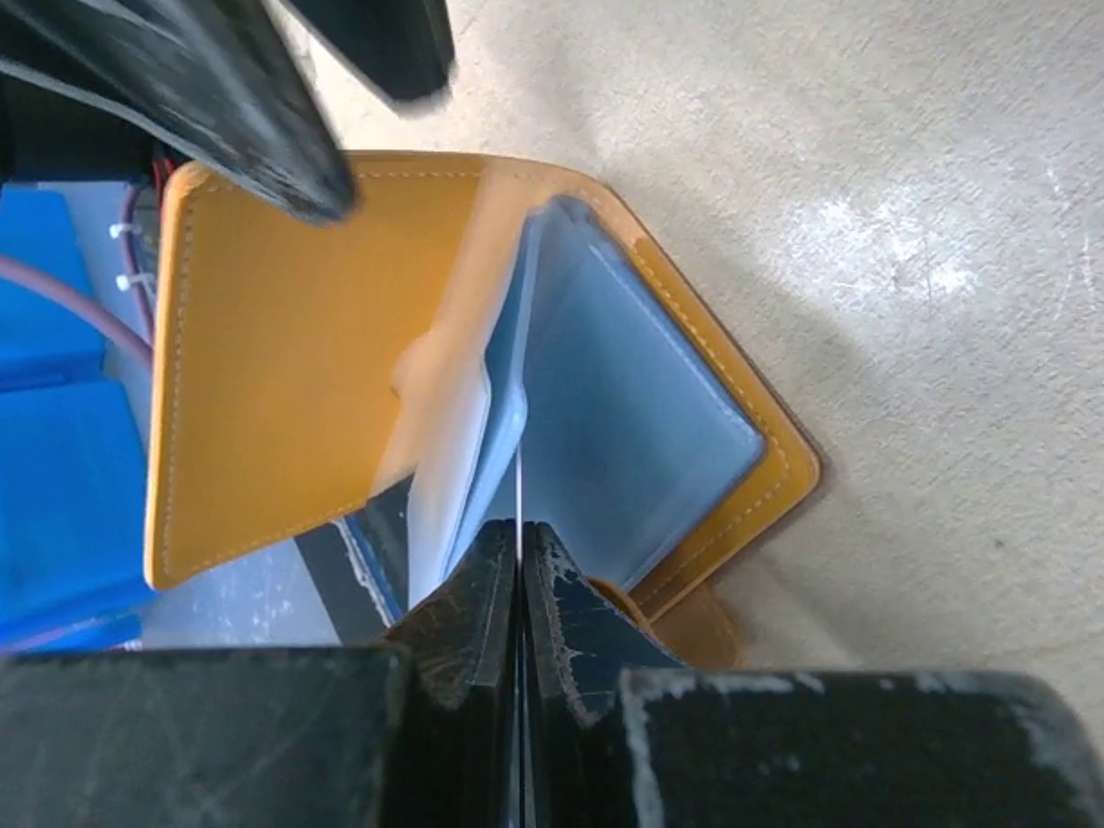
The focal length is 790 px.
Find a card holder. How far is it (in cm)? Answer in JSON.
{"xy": [307, 309], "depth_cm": 14.4}
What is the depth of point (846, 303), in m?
0.126
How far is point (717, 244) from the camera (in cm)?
14.4
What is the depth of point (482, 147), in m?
0.191
